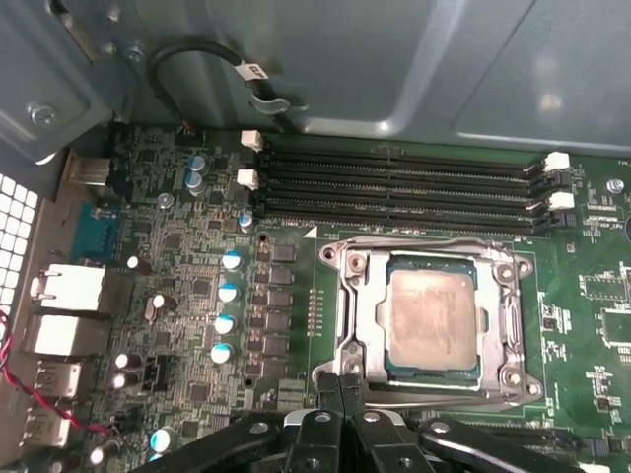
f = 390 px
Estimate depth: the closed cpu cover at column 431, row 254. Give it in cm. Maybe 18.3 cm.
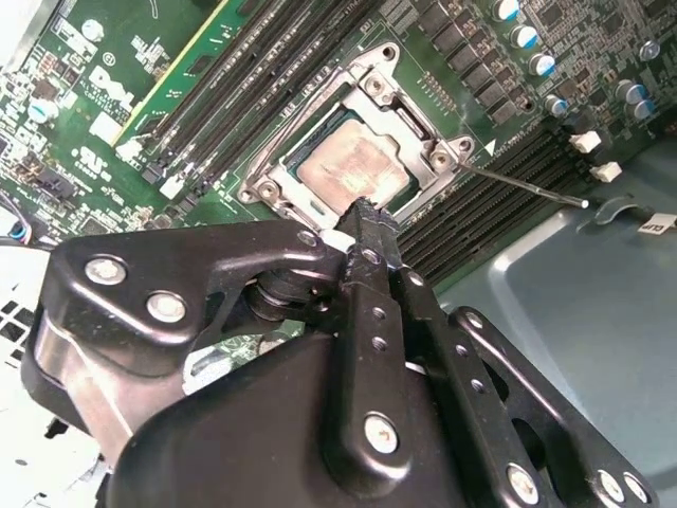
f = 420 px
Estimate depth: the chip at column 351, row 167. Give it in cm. Maybe 19.6 cm.
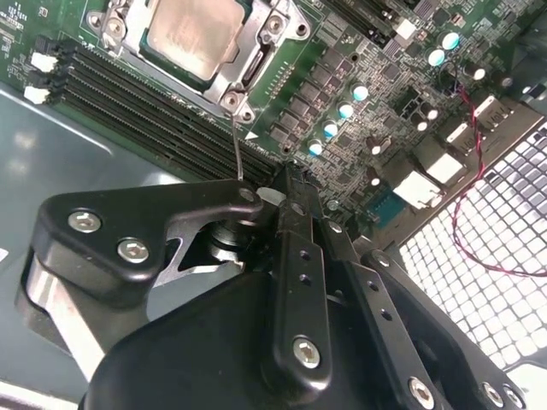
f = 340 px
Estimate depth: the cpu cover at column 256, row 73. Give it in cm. Maybe 18.6 cm.
